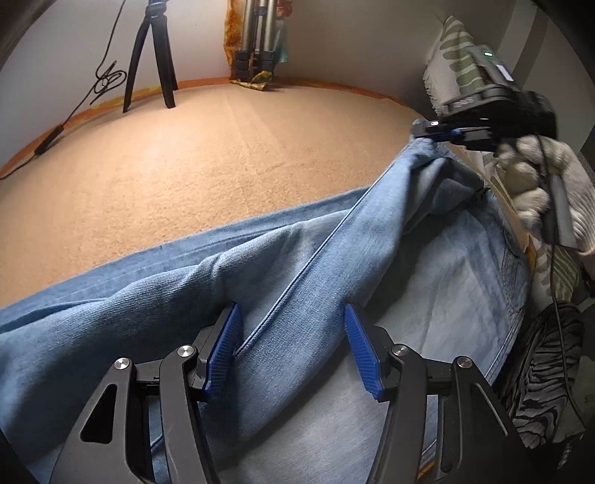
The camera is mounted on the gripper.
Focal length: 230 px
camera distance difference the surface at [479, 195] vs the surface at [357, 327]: 0.141 meters
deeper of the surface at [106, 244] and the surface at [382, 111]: The surface at [382, 111]
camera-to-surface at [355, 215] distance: 0.146 meters
